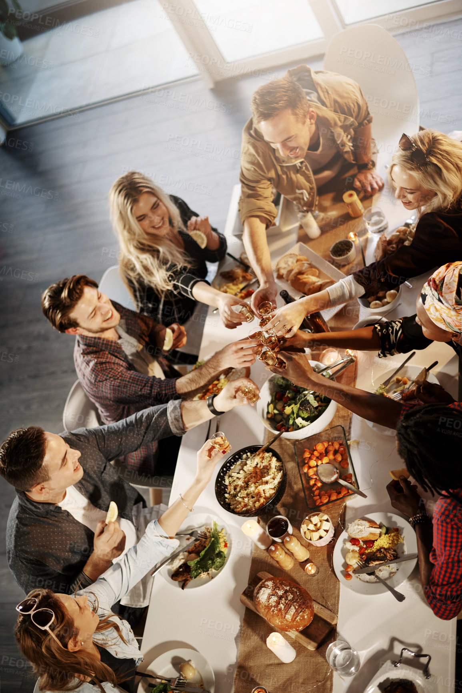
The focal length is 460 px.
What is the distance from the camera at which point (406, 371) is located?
6.58ft

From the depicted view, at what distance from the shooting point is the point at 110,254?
17.0ft

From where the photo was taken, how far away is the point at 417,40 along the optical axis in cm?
454

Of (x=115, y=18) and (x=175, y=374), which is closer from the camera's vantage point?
(x=175, y=374)

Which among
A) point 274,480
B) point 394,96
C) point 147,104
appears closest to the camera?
point 274,480

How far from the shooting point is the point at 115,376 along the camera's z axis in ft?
8.63

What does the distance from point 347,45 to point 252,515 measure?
2650 mm

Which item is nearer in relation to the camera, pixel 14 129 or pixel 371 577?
pixel 371 577

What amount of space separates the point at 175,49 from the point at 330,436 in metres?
6.06

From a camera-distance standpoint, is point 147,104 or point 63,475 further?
point 147,104

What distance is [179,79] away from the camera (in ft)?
19.4

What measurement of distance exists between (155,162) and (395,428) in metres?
4.69

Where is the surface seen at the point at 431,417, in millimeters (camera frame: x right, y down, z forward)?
(655, 231, 1504)

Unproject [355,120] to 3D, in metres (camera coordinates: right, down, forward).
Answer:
(0.74, -1.34, 2.73)

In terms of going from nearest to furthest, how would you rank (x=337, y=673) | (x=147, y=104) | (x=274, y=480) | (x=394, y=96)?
1. (x=337, y=673)
2. (x=274, y=480)
3. (x=394, y=96)
4. (x=147, y=104)

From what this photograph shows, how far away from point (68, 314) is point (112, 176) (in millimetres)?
3731

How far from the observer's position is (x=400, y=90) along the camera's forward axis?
263cm

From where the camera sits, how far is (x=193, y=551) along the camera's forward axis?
203cm

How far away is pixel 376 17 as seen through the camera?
466cm

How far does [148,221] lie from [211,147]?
2741 millimetres

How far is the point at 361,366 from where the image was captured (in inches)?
86.6

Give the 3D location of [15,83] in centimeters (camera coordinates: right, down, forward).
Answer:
(-319, -388, 680)

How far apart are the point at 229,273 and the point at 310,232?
1.84 feet
